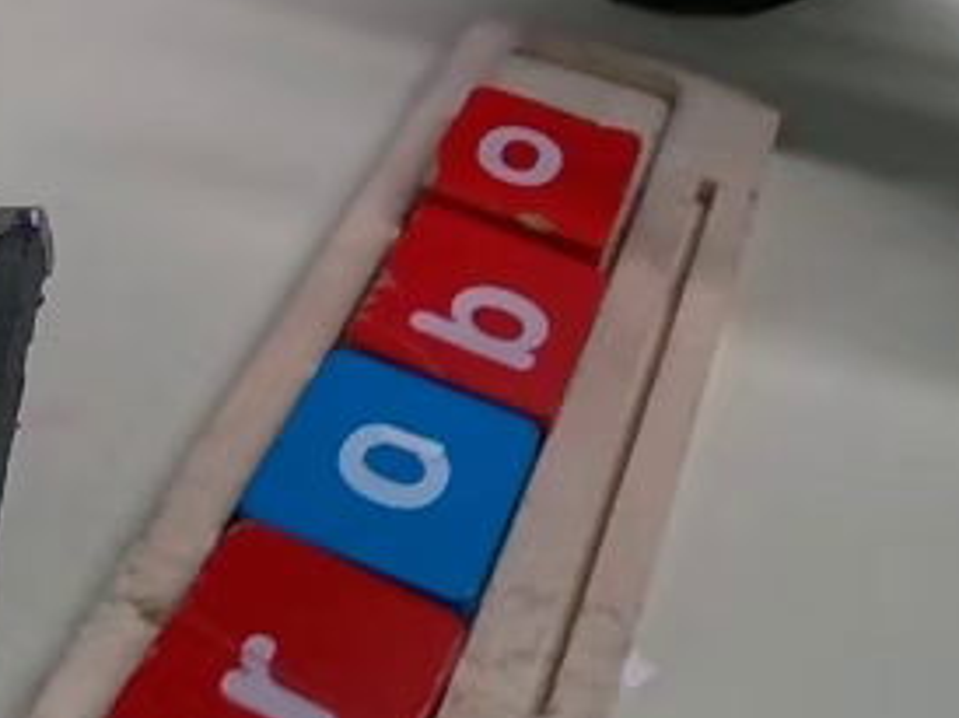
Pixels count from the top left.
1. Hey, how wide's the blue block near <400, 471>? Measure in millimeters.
30 millimeters
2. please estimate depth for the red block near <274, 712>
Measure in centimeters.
14.8 centimeters
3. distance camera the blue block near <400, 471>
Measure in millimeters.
176 millimeters
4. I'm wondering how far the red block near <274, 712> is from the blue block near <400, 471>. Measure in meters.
0.037 meters
